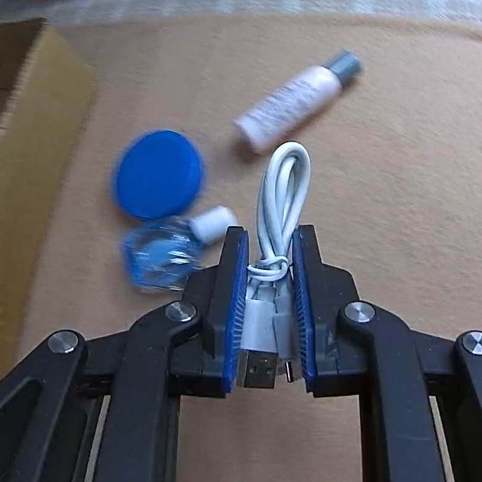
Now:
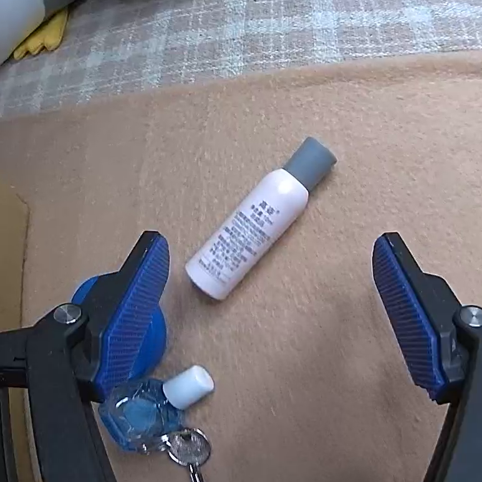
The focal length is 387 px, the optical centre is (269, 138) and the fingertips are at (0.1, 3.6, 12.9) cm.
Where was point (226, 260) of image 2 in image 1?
[271, 117]
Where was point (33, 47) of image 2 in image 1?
out of view
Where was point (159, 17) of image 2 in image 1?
out of view
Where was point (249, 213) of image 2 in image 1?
[294, 87]
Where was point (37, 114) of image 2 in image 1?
[116, 23]
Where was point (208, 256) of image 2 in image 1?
[256, 112]
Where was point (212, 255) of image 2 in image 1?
[259, 111]
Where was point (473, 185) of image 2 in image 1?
[460, 107]
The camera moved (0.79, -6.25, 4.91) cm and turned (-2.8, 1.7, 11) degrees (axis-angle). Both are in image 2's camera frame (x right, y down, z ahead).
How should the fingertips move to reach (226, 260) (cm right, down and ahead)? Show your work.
Match in image 1: (271, 117)
Lens distortion: small
Corrected for the turn = (271, 117) rotated by (2.8, -1.7, -11) degrees = (254, 99)
Parallax in y = 99 - 260 = -161 px
Pixels from centre = 99 - 138 = -39 px
Depth = (focal length * move down - pixels from centre * move ahead) / parallax = (387 * (-6.25) - (-39) * 4.91) / (-161) = (-2418.75 - (-191.49)) / (-161) = -2227.26 / (-161) = 13.8 cm
Right of the camera ≈ -1.6 cm
Down from the camera ≈ 4.6 cm
From the fingertips = (right, down, depth) - fingertips = (-1.6, 4.6, 13.8) - (0.1, 3.6, 12.9) = (-1.7, 1.0, 0.9) cm
Between the fingers? maybe
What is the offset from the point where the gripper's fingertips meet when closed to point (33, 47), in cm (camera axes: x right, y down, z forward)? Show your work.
Match in image 1: out of view, so can't triangulate
Estimated depth ≈ 24.4 cm
Right of the camera ≈ -17.6 cm
Down from the camera ≈ -6.8 cm
From the fingertips = (right, down, depth) - fingertips = (-17.6, -6.8, 24.4) - (0.1, 3.6, 12.9) = (-17.7, -10.4, 11.5) cm
Between the fingers? no
